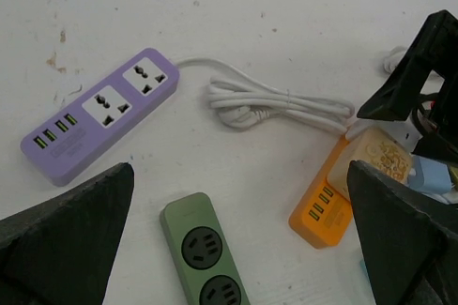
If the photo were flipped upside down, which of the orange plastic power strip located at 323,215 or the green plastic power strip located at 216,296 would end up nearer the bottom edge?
the orange plastic power strip
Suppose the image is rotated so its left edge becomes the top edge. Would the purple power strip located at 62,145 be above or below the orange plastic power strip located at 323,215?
above
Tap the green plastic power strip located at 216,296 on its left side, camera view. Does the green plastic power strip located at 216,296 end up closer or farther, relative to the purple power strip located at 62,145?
farther
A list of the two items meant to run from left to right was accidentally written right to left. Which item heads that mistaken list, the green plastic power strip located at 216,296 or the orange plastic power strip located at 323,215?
the orange plastic power strip
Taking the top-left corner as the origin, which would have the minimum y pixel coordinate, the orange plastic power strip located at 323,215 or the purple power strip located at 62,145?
the purple power strip
